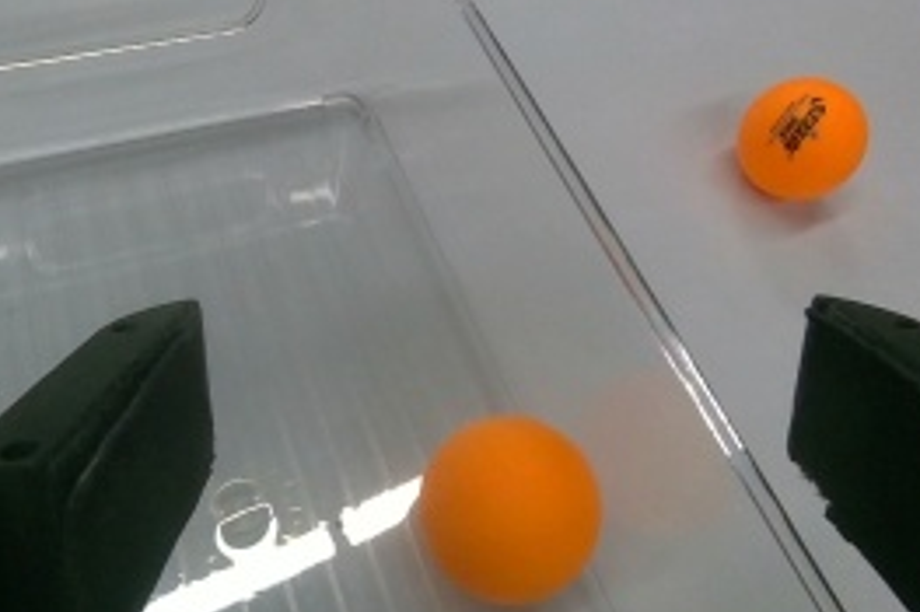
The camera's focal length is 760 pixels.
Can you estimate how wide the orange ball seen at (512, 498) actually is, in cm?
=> 3.9 centimetres.
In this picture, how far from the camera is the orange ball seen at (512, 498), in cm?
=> 15.7 centimetres.
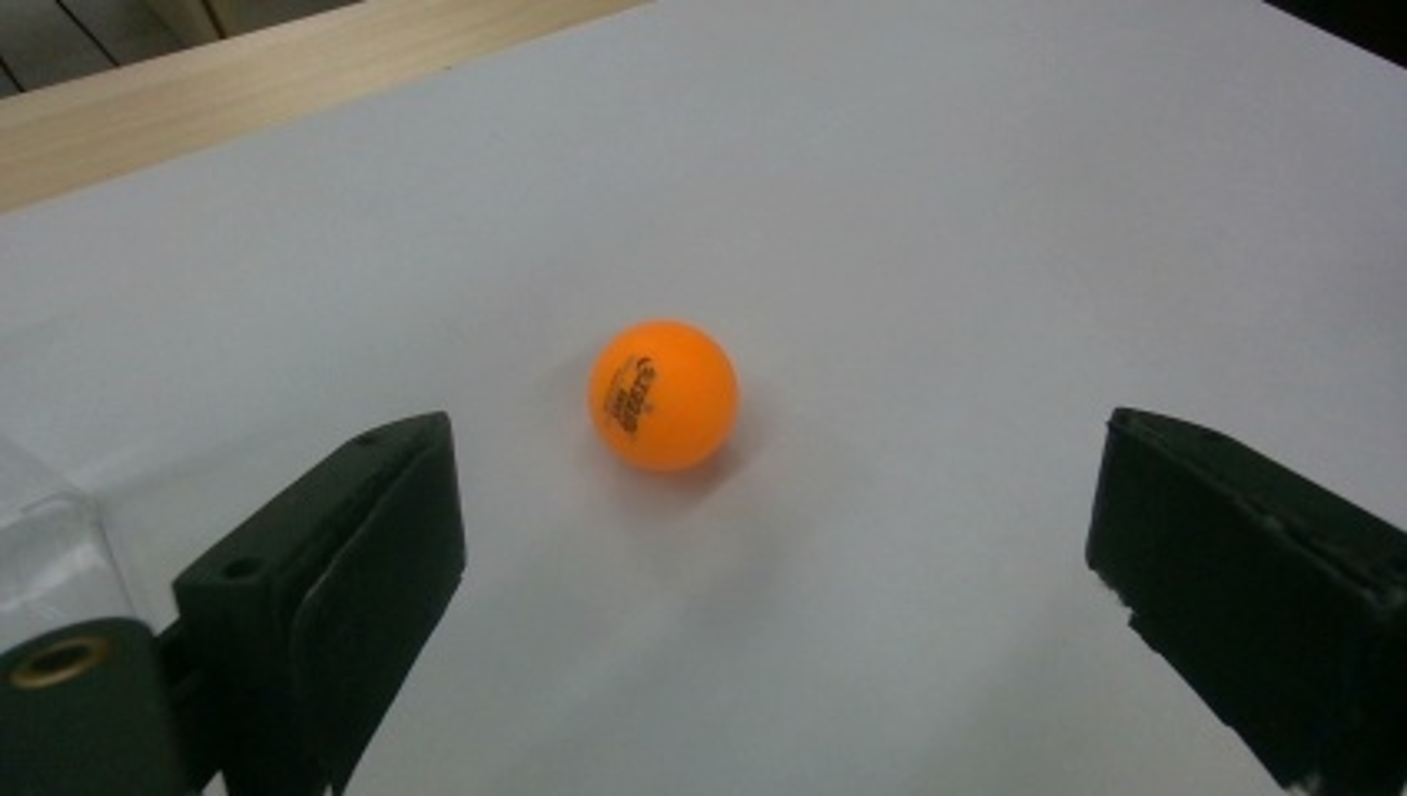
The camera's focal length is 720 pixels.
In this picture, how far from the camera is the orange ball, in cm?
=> 17.6 centimetres.
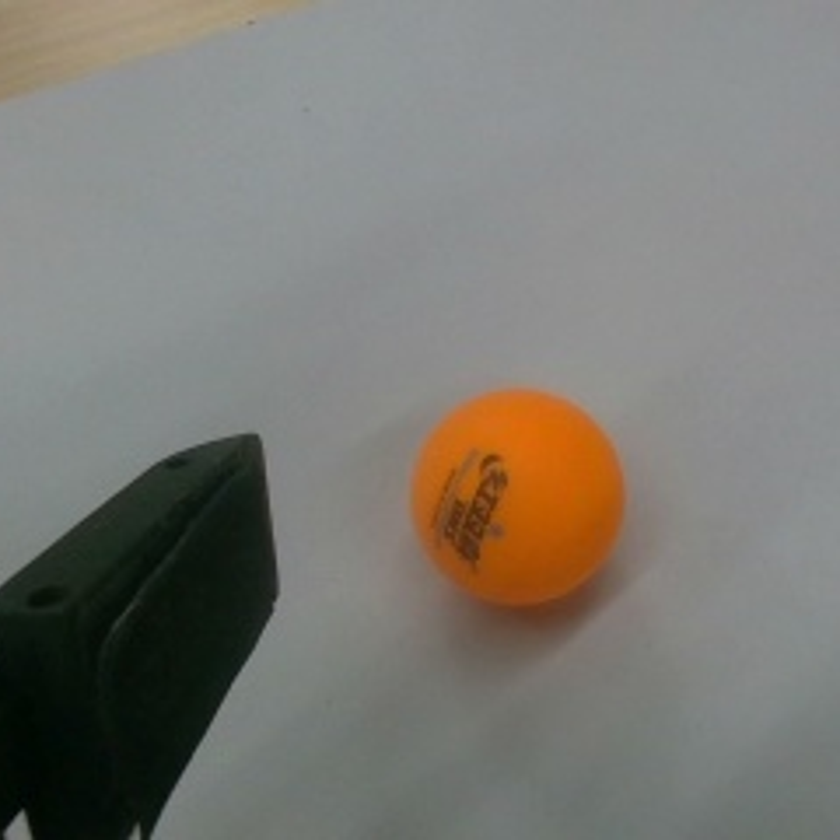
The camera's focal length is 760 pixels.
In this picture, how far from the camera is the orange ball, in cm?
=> 12.5 centimetres.
